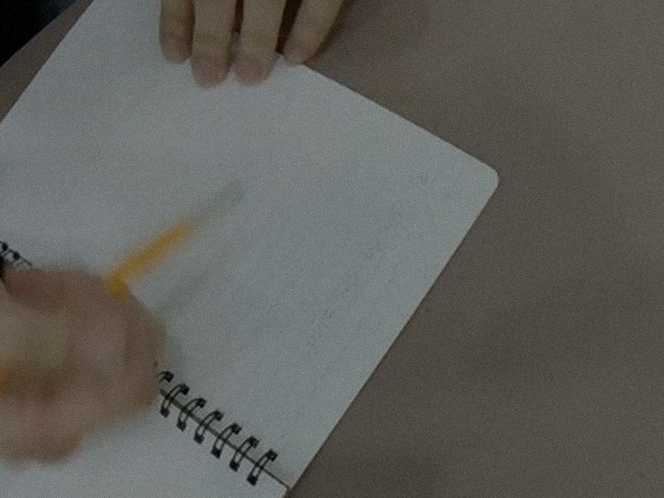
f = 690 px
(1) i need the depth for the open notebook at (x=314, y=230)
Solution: About 0.260 m
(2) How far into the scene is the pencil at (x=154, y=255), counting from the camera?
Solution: About 0.262 m
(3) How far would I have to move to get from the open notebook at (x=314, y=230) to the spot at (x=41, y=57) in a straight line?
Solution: About 0.165 m
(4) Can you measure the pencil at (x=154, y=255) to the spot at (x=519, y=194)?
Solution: About 0.141 m
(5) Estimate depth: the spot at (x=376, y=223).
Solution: About 0.257 m
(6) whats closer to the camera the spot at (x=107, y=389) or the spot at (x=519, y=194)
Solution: The spot at (x=107, y=389)
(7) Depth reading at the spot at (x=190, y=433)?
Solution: About 0.248 m
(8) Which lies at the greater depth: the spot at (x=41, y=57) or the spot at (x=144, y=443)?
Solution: The spot at (x=41, y=57)
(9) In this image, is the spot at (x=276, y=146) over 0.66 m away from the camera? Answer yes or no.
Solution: No
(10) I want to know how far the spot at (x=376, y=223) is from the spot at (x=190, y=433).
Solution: About 0.105 m
